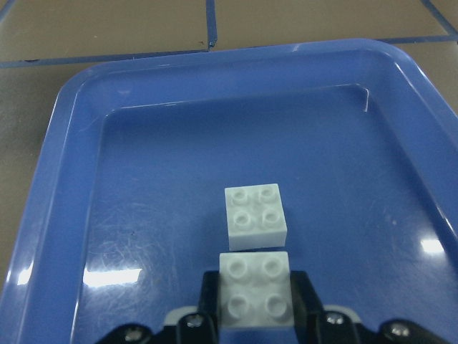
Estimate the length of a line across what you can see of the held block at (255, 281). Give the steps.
Physical size: about 3.2 cm
Endpoints: (255, 252), (256, 328)
Apparent size = sqrt((256 - 255)^2 + (328 - 252)^2) = 76 px
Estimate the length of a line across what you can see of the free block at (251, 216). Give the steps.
Physical size: about 3.2 cm
Endpoints: (226, 219), (283, 214)
Apparent size = sqrt((283 - 226)^2 + (219 - 214)^2) = 57 px
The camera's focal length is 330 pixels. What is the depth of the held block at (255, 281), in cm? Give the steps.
Distance from the camera = focal length * physical size / apparent size = 330 * 3.2 / 76 = 13.9 cm
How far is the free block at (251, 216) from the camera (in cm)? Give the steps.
Distance from the camera = focal length * physical size / apparent size = 330 * 3.2 / 57 = 18.5 cm
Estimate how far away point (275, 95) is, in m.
0.275
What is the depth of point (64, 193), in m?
0.199
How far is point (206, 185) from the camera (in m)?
0.221
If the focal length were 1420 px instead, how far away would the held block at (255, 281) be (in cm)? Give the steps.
Distance from the camera = focal length * physical size / apparent size = 1420 * 3.2 / 76 = 59.8 cm
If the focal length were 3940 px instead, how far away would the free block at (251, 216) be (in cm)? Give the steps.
Distance from the camera = focal length * physical size / apparent size = 3940 * 3.2 / 57 = 221.2 cm
